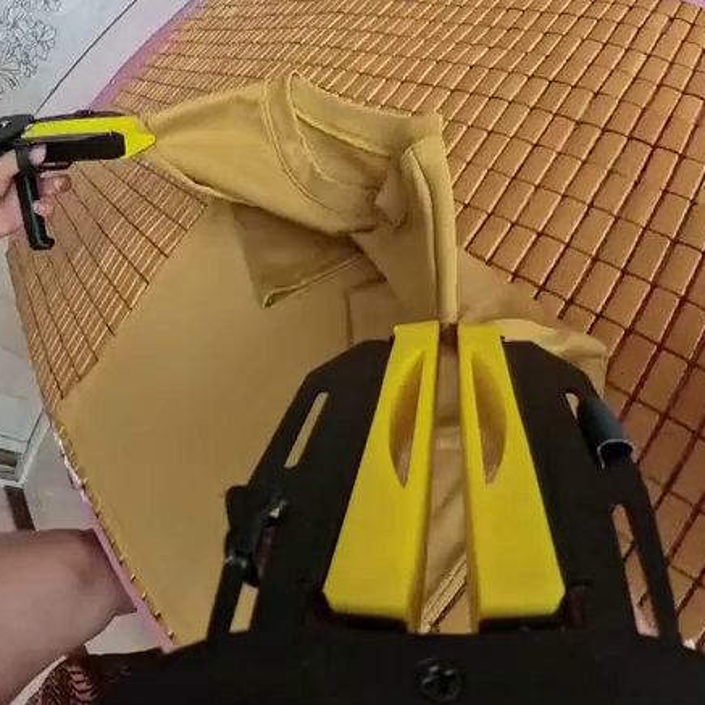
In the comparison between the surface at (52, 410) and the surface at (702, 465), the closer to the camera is the surface at (702, 465).
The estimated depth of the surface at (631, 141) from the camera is 32.2 centimeters.
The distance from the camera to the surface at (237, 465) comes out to 41.0 centimeters.
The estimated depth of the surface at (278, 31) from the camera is 69.7 centimeters.
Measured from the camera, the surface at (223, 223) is 53.9 centimeters away.
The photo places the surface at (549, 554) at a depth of 6.1 centimeters.
